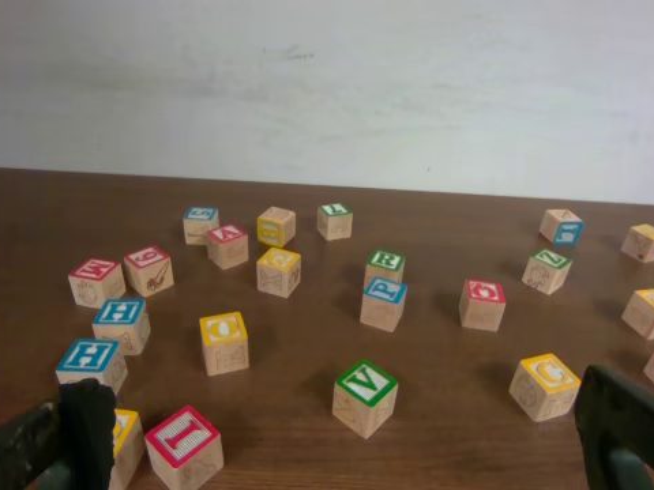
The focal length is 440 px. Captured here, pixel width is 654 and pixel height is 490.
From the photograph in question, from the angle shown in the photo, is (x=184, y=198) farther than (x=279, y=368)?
Yes

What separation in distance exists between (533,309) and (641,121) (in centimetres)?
36.4

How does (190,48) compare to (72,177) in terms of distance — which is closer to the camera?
(190,48)

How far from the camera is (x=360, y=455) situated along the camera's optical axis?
271 mm

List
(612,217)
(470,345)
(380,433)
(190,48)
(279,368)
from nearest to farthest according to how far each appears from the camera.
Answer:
(380,433), (279,368), (470,345), (190,48), (612,217)

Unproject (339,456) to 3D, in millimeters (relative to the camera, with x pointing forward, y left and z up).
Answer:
(270, -8, -130)

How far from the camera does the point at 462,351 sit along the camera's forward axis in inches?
14.08

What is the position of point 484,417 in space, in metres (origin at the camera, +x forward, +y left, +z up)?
(0.302, -0.108, -0.119)

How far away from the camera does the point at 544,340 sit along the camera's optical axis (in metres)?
0.374

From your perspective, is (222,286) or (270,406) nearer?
(270,406)

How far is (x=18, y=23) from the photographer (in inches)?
21.61

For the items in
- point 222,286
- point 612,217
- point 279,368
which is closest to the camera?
point 279,368

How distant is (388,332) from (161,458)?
20.2 cm

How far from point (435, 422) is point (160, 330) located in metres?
0.226

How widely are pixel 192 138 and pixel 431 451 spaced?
0.504 metres

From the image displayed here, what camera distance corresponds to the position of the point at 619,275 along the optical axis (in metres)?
0.468

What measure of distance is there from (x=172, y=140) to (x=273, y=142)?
14.1cm

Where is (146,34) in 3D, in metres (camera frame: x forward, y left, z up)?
(0.549, 0.225, 0.262)

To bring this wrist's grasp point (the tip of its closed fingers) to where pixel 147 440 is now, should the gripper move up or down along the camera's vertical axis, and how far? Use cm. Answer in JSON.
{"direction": "down", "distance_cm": 7.2}

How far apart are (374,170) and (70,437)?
1.897 ft

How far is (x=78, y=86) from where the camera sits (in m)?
0.584

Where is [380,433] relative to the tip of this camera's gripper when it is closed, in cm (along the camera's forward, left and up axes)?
(19.1, -3.5, -8.9)

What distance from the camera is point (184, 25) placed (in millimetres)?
542

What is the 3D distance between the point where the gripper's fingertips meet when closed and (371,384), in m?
0.202

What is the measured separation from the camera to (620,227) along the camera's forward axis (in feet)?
1.873

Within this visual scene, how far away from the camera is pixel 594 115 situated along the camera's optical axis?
0.580 m

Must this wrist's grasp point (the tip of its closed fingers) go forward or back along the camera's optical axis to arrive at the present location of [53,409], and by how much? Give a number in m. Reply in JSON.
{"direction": "back", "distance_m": 0.017}
